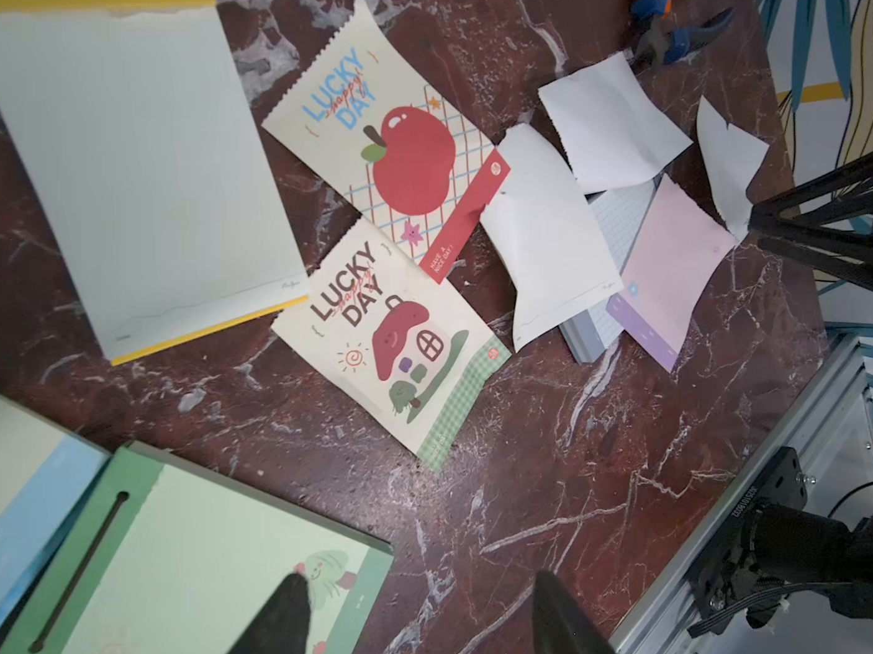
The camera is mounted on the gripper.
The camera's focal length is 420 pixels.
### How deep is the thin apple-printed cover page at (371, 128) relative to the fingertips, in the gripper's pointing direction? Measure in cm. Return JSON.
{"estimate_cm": 19.9}

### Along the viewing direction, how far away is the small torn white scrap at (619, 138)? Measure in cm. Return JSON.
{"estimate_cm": 30.0}

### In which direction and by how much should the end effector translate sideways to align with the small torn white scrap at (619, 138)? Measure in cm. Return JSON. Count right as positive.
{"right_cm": 14.5}

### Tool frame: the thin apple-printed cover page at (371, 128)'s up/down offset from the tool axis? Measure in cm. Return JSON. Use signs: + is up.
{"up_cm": 8.8}

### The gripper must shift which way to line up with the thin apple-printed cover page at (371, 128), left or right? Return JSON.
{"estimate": "left"}

